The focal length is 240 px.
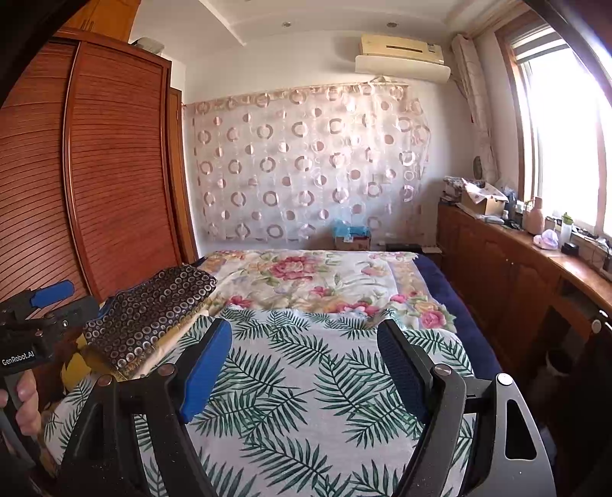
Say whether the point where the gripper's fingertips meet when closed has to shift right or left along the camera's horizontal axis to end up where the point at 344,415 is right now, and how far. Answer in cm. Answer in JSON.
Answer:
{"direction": "right", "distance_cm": 5.0}

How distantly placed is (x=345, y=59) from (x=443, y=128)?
3.423 feet

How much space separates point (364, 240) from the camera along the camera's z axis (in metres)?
1.848

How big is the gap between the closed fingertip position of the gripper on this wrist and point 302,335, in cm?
29.9

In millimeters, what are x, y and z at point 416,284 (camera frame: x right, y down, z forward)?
(544, 114, 1061)

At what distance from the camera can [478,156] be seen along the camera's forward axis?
1520 millimetres

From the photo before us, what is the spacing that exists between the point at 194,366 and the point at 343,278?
112.1 centimetres

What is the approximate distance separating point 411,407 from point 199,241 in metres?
2.469

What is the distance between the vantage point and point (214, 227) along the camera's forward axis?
218.6 centimetres

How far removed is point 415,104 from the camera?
1.552 m

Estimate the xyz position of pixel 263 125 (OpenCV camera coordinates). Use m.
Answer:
(-0.352, -1.174, 1.793)

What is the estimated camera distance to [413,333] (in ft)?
1.245

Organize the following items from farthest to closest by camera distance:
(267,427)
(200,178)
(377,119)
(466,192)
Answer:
(200,178) > (377,119) > (466,192) > (267,427)

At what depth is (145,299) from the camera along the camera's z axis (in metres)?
0.394

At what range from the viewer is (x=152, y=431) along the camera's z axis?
0.044 metres

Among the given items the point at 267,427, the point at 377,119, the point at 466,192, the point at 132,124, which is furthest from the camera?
the point at 377,119

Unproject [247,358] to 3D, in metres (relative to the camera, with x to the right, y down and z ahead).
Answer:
(-0.095, 0.161, 0.363)

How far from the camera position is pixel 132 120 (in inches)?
30.51

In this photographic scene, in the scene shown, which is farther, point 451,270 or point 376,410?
point 451,270

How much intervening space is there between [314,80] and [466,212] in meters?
1.636

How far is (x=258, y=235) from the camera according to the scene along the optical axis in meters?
2.171

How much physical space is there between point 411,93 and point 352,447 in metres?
2.289

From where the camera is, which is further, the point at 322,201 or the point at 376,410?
the point at 322,201

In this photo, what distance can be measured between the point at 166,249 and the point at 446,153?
228.6 cm

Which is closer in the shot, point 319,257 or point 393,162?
point 319,257

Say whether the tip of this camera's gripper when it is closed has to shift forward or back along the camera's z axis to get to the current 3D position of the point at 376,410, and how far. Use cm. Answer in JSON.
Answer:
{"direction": "forward", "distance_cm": 12.8}

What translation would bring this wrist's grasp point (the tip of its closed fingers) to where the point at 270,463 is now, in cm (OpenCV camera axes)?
(-3.9, 19.3, 6.4)
